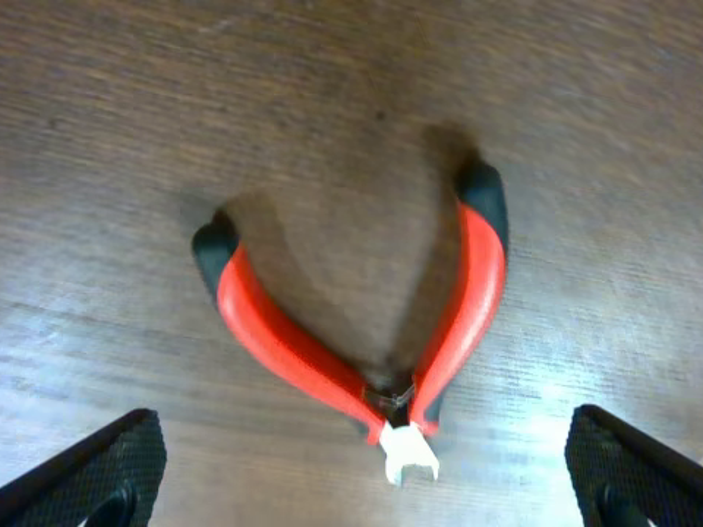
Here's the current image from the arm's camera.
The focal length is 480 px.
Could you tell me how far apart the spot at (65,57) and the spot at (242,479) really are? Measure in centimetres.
roughly 14.2 cm
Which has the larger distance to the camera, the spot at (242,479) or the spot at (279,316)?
the spot at (242,479)
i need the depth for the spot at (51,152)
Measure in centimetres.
roughly 12.0 cm
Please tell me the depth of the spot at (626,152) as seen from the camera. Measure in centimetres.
roughly 11.8 cm
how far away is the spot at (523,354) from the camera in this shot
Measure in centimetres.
roughly 14.6 cm
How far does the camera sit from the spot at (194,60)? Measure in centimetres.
roughly 11.0 cm
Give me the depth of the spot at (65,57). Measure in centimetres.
roughly 11.0 cm
